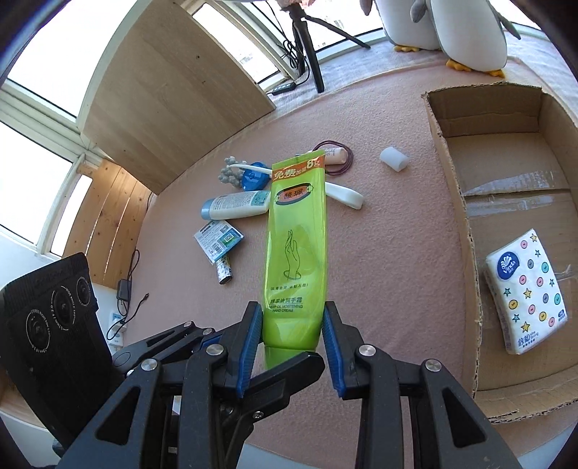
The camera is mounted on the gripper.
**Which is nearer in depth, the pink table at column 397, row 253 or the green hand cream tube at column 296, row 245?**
the green hand cream tube

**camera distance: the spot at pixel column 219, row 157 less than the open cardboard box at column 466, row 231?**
no

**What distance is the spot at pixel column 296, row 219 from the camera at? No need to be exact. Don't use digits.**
thirteen centimetres

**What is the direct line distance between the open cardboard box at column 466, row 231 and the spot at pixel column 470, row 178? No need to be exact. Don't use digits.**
nine centimetres

